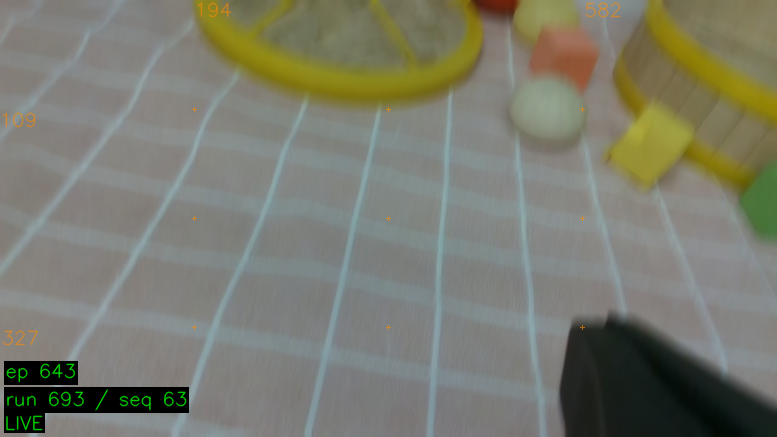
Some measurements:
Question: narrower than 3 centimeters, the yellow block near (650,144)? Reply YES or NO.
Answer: NO.

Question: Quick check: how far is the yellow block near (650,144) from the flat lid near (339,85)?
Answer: Close to 20.1 centimeters.

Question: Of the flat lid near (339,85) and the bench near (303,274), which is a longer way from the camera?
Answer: Farther: the flat lid

